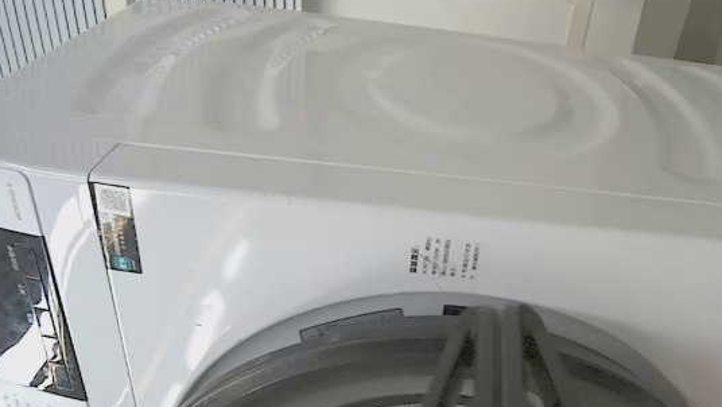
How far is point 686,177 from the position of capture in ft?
1.67

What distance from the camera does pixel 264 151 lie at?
20.36 inches

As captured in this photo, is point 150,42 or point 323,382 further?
point 150,42

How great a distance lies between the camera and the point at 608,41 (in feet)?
4.41

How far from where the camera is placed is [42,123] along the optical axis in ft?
1.76

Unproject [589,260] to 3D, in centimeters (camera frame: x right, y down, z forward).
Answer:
(15.7, 3.9, 44.2)

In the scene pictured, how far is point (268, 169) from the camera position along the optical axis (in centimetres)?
49.3

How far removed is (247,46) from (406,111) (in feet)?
0.72

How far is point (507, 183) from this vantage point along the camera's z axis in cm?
48.4

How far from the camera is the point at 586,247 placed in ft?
1.43

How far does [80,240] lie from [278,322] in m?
0.14

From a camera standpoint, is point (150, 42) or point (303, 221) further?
point (150, 42)

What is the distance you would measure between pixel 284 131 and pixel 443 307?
19.3cm

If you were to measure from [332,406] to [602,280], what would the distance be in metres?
0.22

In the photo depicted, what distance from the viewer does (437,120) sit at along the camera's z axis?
59.8 centimetres

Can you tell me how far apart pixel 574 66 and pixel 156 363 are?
1.850ft

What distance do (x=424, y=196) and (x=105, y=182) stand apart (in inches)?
8.22

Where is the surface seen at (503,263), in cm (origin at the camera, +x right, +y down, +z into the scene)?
(9.7, 4.1, 45.2)

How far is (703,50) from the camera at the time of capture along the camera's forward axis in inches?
44.88

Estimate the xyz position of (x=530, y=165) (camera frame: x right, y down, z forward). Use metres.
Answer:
(0.133, -0.031, 0.518)
